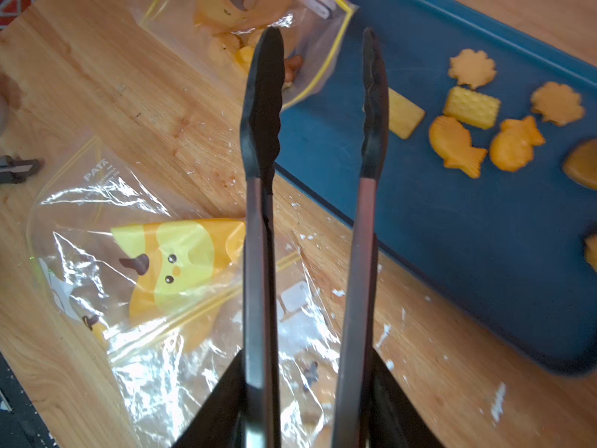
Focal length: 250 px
**Question:** Find the real distance, not the image one, between the point at (495, 46) and the point at (127, 260). Use centimeters. Just the number.
**Answer:** 42.6

**Question:** The point at (305, 414) to the point at (225, 431), how far (centimeters)? Just the number.
**Answer:** 18.8

**Question:** what depth is the point at (485, 71) at
Use centimeters. Just the number.
**Answer:** 24.9

